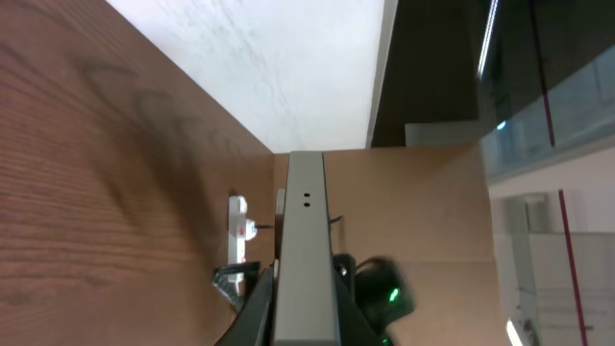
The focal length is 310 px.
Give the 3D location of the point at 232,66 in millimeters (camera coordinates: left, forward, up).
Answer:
(141, 563, 193)

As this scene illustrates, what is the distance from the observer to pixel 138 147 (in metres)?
0.448

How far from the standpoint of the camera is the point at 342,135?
3.294 feet

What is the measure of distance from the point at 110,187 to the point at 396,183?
929mm

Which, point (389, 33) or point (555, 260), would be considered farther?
point (555, 260)

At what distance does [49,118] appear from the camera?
0.314 meters

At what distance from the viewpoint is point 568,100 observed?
8.550 ft

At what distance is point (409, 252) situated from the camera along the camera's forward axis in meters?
1.084

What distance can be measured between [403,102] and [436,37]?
1.063ft

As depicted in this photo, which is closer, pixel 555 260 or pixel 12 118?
pixel 12 118

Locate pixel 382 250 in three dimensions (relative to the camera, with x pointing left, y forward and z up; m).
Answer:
(-0.256, 1.100, -0.271)

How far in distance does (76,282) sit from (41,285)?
3.9 cm

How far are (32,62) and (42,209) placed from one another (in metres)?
0.142

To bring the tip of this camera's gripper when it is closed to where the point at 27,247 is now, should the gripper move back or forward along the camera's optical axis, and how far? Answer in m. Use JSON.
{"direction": "forward", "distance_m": 0.193}

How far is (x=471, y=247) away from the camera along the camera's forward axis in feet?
3.439

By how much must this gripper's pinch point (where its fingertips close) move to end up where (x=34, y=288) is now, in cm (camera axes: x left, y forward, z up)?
(26.1, 19.8, -7.6)

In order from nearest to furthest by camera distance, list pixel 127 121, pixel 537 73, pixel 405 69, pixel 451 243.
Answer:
pixel 127 121, pixel 451 243, pixel 405 69, pixel 537 73

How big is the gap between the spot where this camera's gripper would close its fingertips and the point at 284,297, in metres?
0.025

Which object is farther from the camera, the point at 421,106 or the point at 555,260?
the point at 555,260

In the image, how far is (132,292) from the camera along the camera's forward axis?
1.386 ft

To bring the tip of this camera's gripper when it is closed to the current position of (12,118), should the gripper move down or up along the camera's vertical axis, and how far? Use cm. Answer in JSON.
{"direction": "up", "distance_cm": 8.3}

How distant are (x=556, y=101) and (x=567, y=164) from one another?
710 millimetres

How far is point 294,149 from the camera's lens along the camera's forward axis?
1.170 metres

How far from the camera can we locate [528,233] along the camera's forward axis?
316.9cm

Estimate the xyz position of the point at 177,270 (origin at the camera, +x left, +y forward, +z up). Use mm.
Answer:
(229, 536, -168)

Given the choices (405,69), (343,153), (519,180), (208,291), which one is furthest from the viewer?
(519,180)

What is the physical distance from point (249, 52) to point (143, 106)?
18.7 cm
